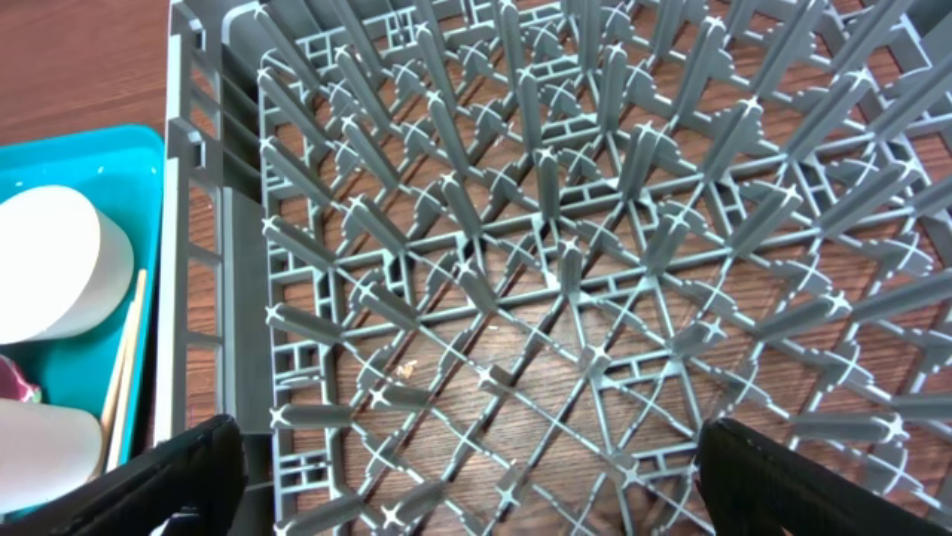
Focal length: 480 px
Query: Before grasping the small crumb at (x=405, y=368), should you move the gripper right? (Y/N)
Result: N
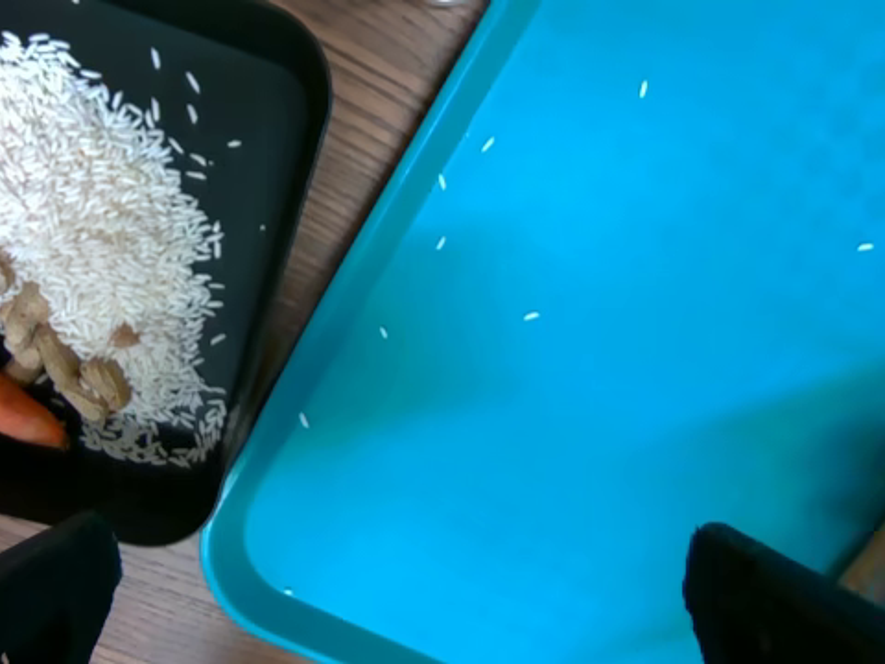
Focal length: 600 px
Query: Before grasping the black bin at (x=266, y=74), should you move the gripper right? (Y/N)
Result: N
